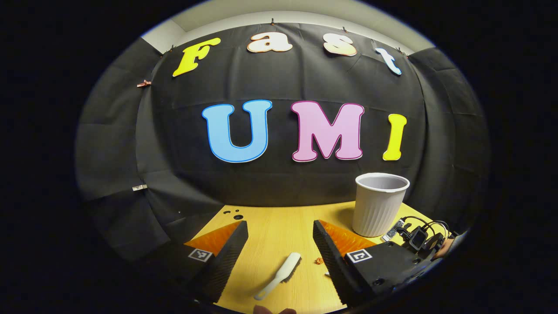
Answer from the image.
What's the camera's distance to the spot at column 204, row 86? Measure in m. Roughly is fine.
Approximately 0.52m.
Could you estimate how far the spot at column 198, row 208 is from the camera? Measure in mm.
Somewhere near 655mm.
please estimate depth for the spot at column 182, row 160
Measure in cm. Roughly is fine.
The spot at column 182, row 160 sits about 60cm away.
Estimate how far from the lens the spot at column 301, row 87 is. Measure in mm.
Around 525mm.
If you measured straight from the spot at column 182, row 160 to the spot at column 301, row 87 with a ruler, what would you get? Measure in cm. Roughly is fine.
70cm
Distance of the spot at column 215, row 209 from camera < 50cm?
No
